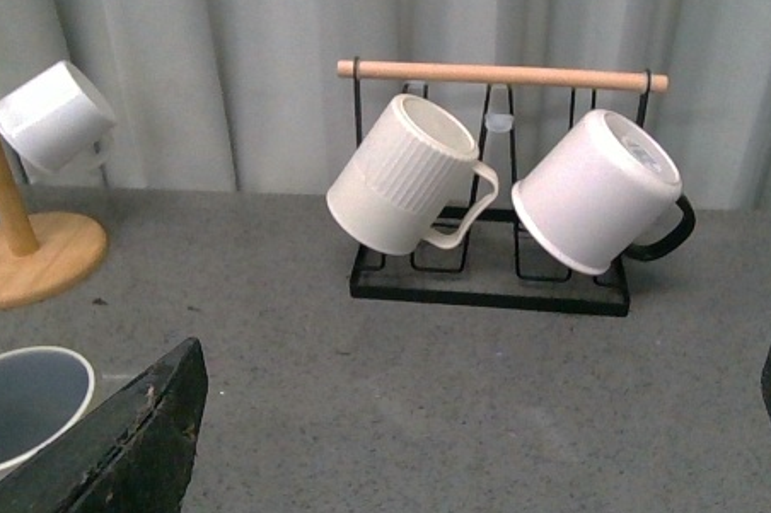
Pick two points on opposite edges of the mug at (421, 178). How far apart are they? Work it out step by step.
Actual size ≈ 11.7 cm
Edges: (371, 248), (462, 122)
Size in the image = sqrt((462 - 371)^2 + (248 - 122)^2) = 155 px
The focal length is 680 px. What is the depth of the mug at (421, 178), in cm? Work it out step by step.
Depth = focal length * actual size / size in the image = 680 * 11.7 / 155 = 51.3 cm
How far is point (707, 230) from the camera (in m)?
0.645
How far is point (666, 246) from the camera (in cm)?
51.1
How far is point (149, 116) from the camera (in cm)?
66.3
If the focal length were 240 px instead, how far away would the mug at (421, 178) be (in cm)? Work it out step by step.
Depth = focal length * actual size / size in the image = 240 * 11.7 / 155 = 18.1 cm
